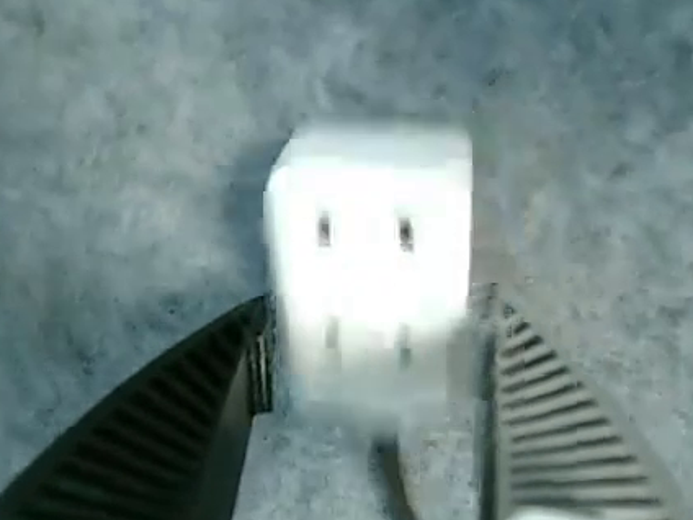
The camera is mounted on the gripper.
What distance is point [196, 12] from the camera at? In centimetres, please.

Approx. 12.9 cm.

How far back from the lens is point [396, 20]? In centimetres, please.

Approx. 12.7 cm.

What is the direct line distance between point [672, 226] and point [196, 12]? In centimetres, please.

Approx. 9.6 cm.

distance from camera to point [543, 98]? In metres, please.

Approx. 0.131 m.

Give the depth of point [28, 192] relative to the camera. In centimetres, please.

Approx. 14.8 cm.

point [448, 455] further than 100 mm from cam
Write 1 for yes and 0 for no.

1

